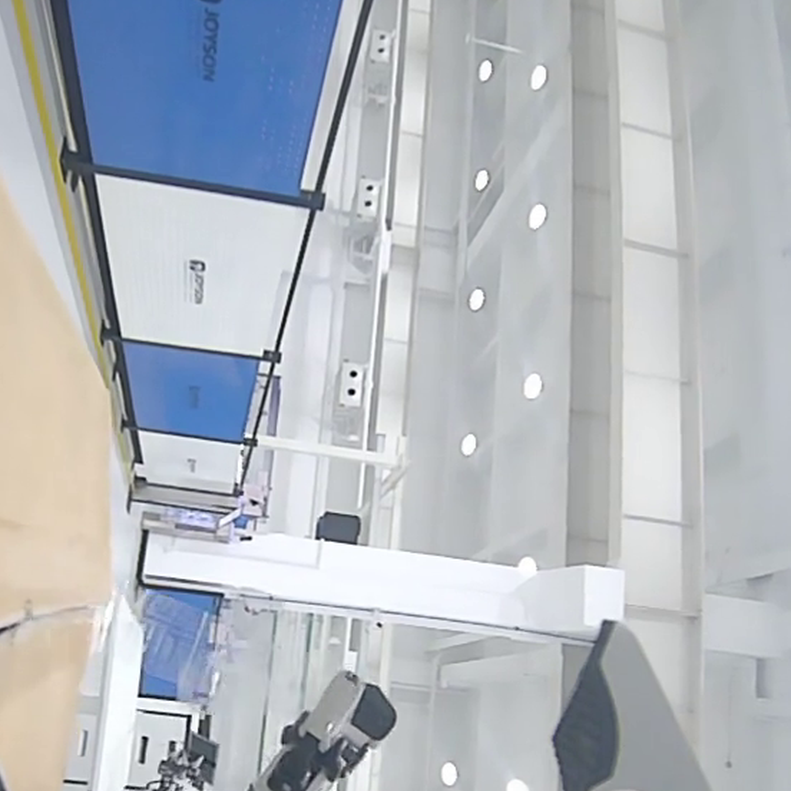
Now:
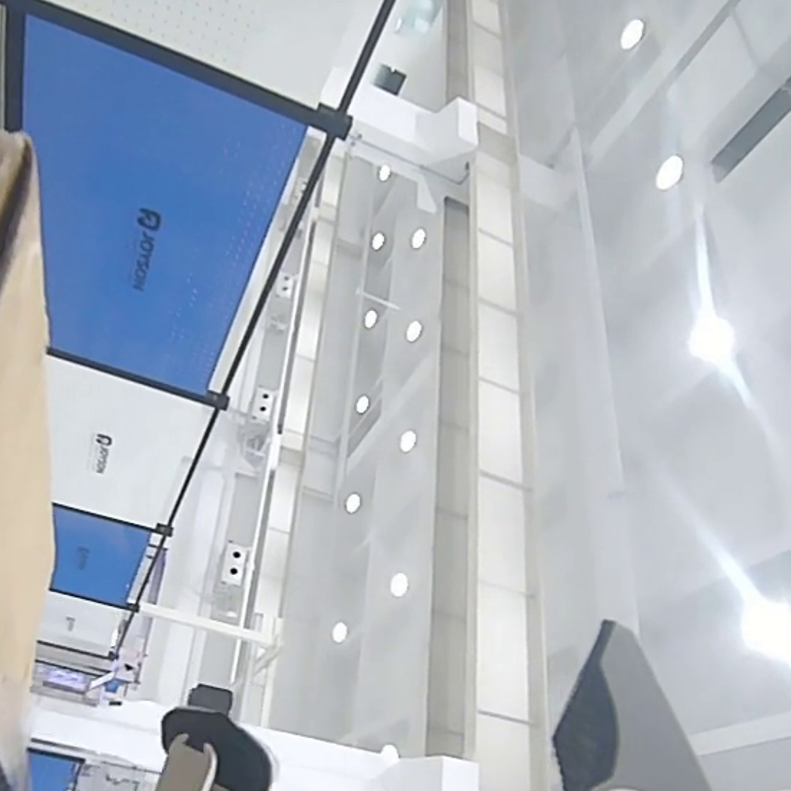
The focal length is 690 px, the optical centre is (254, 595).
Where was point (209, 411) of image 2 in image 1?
[305, 215]
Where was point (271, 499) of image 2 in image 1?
[385, 307]
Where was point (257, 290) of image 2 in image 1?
[343, 57]
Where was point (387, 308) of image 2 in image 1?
[505, 54]
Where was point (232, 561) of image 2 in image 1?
[349, 380]
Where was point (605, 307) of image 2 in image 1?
[775, 13]
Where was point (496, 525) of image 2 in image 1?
[647, 302]
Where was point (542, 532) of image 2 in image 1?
[703, 304]
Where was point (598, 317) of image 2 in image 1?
[767, 27]
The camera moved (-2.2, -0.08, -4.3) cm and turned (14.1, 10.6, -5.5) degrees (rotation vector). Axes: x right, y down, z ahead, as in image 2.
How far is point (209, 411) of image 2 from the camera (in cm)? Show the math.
Match in image 1: (305, 215)
Lens distortion: small
Corrected for the turn = (305, 215) rotated by (-14.1, -10.6, 5.5) degrees = (203, 414)
Disparity in x = 203 - 209 = -6 px, too small to triangulate
Depth by eye ≈ 336.3 cm
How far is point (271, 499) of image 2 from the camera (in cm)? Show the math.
Match in image 1: (385, 307)
Lens distortion: small
Corrected for the turn = (385, 307) rotated by (-14.1, -10.6, 5.5) degrees = (268, 501)
Disparity in x = 268 - 271 = -3 px, too small to triangulate
Depth by eye ≈ 738.7 cm
